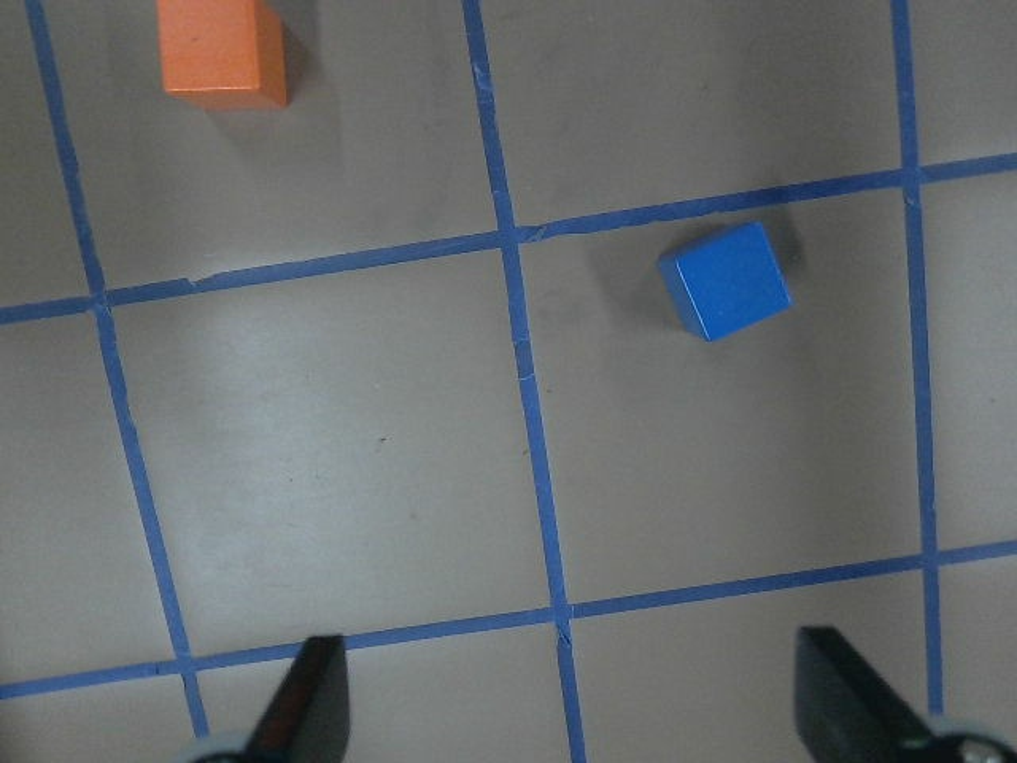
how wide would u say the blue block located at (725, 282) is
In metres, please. 0.057 m.
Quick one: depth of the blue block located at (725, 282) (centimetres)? 39.0 cm.
